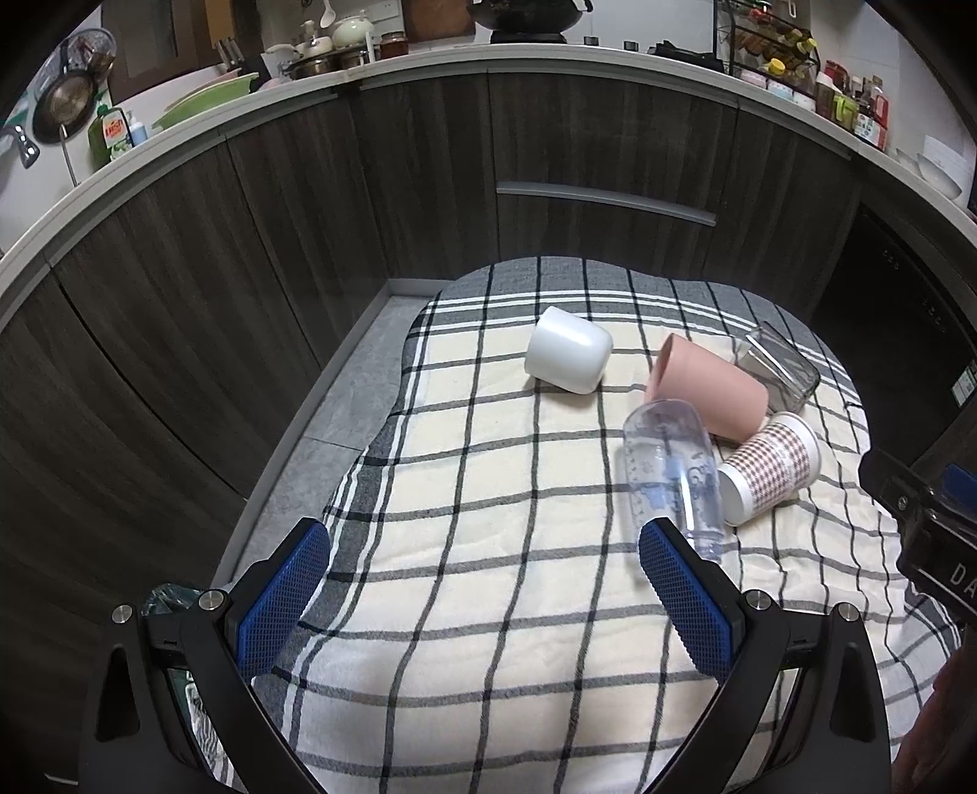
> In standard image pixel coordinates, would the check x(the white cup at column 568, row 354) > x(the pink cup at column 727, row 398) pass? Answer in JSON.
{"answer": "no"}
> A horizontal scan of the image sees the pink cup at column 727, row 398 before the white cup at column 568, row 354. At which edge, left or right, does the scan finish? Answer in JSON.
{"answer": "left"}
